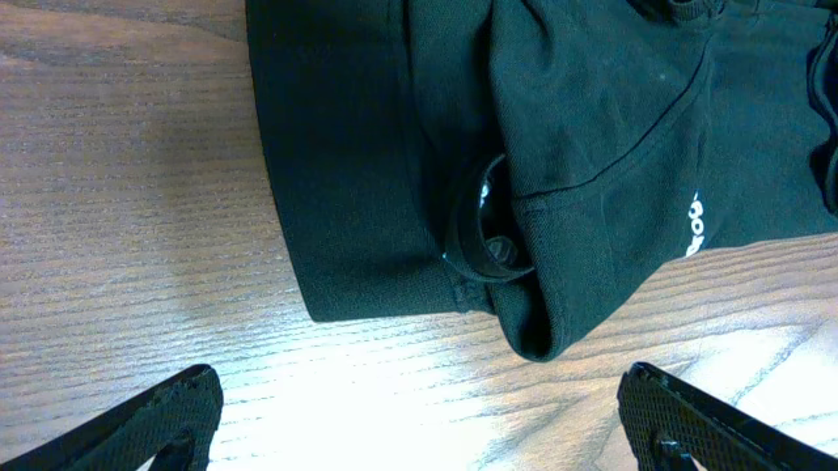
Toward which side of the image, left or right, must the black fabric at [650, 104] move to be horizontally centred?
Left.
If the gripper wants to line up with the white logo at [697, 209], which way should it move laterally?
Right.
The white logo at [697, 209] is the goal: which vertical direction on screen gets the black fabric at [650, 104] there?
Down.
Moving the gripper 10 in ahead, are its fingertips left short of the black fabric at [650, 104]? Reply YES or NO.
NO.
